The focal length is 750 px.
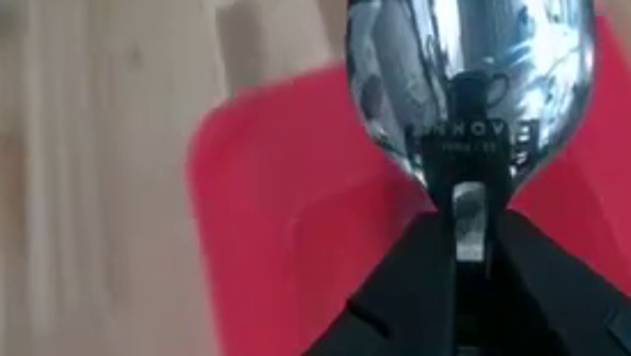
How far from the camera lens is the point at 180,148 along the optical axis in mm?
301

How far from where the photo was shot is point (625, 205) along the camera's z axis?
0.242 metres

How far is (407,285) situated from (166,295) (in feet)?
0.690

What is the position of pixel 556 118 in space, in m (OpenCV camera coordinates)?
(0.034, -0.008, 0.100)

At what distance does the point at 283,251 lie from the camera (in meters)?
0.267

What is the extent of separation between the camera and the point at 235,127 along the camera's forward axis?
22.6 centimetres

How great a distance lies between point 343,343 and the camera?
0.224 feet

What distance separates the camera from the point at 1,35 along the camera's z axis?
35.0 centimetres

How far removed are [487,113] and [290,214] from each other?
0.175m

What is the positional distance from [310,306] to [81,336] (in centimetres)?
8.5

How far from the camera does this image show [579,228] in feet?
0.803

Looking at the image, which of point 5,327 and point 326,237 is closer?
point 326,237

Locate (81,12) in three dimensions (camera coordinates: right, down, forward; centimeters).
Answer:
(-10.4, -7.5, 34.4)

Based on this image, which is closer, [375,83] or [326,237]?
[375,83]

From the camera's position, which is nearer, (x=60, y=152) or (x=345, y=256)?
(x=345, y=256)

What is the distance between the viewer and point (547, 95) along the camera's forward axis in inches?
3.92

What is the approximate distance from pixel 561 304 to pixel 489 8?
0.044 metres

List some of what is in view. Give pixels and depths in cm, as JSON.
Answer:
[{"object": "shiny silver spoon", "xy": [471, 14], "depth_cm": 10.0}]
